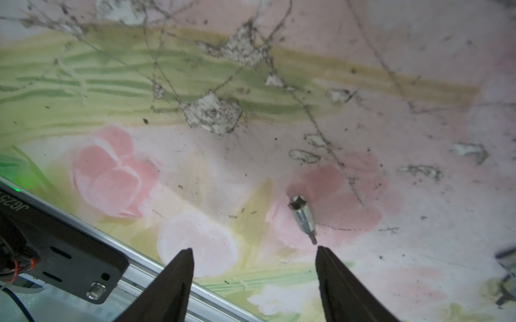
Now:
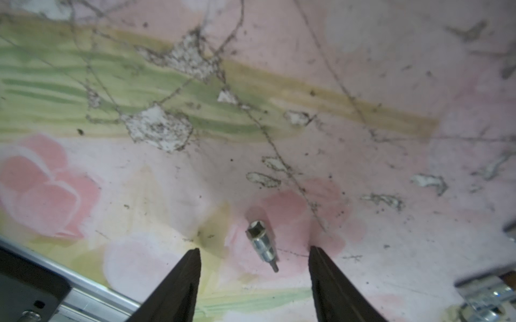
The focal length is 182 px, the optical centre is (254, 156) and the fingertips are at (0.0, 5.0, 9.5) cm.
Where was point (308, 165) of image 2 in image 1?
[347, 140]
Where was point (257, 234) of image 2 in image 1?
[298, 207]
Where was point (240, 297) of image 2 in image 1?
[278, 272]
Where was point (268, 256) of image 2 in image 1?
[309, 227]
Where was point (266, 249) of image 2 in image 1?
[306, 221]
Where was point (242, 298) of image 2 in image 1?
[280, 272]
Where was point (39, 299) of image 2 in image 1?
[105, 271]
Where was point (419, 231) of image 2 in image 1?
[458, 201]
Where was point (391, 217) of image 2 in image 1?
[429, 188]
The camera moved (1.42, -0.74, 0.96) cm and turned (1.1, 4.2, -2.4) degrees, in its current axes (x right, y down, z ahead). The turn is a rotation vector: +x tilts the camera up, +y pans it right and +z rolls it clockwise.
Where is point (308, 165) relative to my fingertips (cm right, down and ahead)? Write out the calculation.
In image 1: (347, 140)
Lens distortion: small
With the camera's turn undone = (347, 140) rotated by (-1.1, -4.2, 2.4) degrees = (331, 147)
Shift in x = 331 - 308 = 23 px
Pixels from centre = 331 - 254 = 77 px
Depth = (focal length * move right - pixels from centre * move ahead) / shift = (182 * 1.42 - 77 * 0.96) / 23 = (258.44 - 73.92) / 23 = 184.52 / 23 = 8.0 cm
Right of the camera = (x - centre x) * depth / focal length = (308 - 254) * 8.0 / 182 = 2.4 cm
Down from the camera = (y - centre y) * depth / focal length = (165 - 156) * 8.0 / 182 = 0.4 cm
Offset = (right, down, depth) - fingertips = (2.4, 0.4, 8.0) - (0.0, 5.0, 9.5) = (2.4, -4.6, -1.5) cm
Is that point where the fingertips would close? no
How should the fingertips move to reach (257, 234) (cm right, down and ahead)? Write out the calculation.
In image 1: (298, 207)
Lens distortion: small
With the camera's turn undone = (298, 207) rotated by (-1.1, -4.2, 2.4) degrees = (282, 212)
Shift in x = 282 - 257 = 25 px
Pixels from centre = 282 - 254 = 28 px
Depth = (focal length * move right - pixels from centre * move ahead) / shift = (182 * 1.42 - 28 * 0.96) / 25 = (258.44 - 26.88) / 25 = 231.56 / 25 = 9.3 cm
Right of the camera ≈ 0.1 cm
Down from the camera ≈ 3.7 cm
Offset = (right, down, depth) - fingertips = (0.1, 3.7, 9.3) - (0.0, 5.0, 9.5) = (0.1, -1.3, -0.2) cm
Is that point where the fingertips would close? maybe
